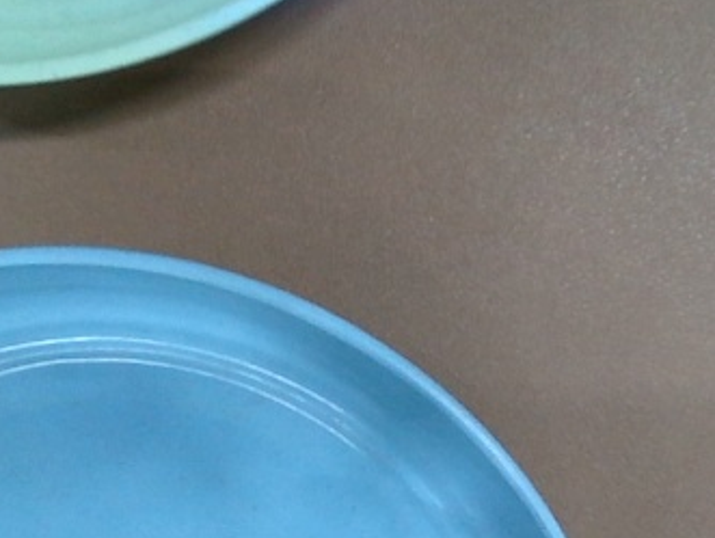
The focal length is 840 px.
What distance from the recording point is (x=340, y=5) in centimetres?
17.3

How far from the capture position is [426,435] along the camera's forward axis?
161 mm

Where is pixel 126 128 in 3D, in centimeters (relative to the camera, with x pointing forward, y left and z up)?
(17.4, 4.6, 2.7)

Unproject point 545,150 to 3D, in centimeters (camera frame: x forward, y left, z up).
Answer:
(17.0, -3.8, 2.3)

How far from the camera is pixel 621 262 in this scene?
16.8cm

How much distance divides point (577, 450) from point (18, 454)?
0.370ft

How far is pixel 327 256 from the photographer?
6.72 inches

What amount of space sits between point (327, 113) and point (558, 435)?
8.0 cm

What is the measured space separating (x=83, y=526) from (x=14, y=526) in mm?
14

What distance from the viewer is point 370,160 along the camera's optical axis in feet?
0.561

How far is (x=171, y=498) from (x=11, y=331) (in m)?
0.044

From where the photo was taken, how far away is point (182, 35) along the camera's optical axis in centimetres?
15.1

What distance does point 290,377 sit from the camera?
164 millimetres

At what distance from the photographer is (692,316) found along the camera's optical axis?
16.8cm

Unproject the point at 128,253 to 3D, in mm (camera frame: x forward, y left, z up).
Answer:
(155, 41, 2)

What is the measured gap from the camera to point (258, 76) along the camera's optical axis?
0.565 ft

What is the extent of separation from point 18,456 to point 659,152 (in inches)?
5.58
